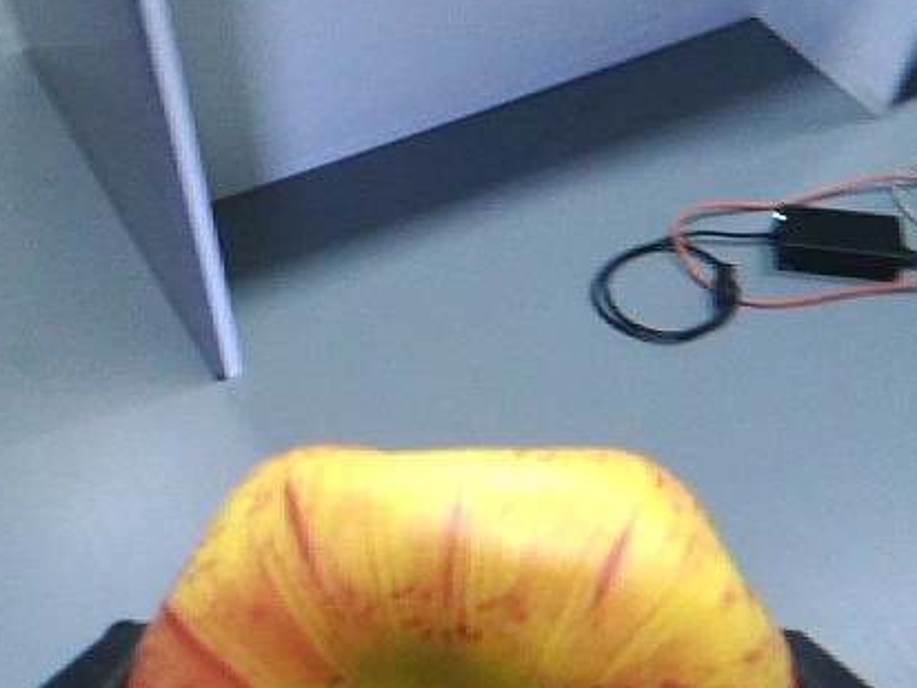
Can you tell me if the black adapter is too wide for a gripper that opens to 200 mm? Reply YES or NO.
NO.
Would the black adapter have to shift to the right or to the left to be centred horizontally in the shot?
Left.
